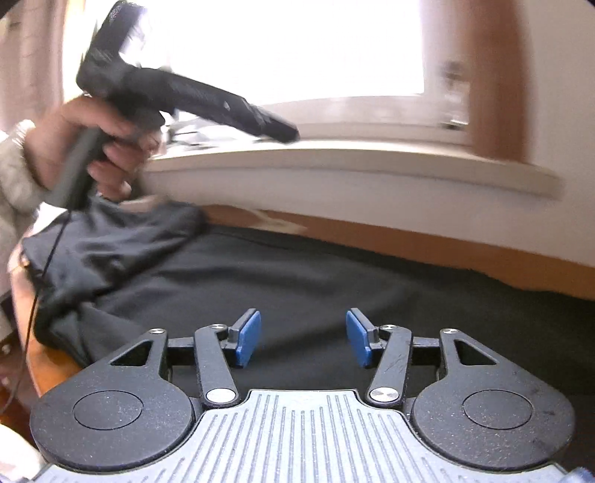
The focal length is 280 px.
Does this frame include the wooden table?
Yes

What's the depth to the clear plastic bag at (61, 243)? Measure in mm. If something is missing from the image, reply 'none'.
none

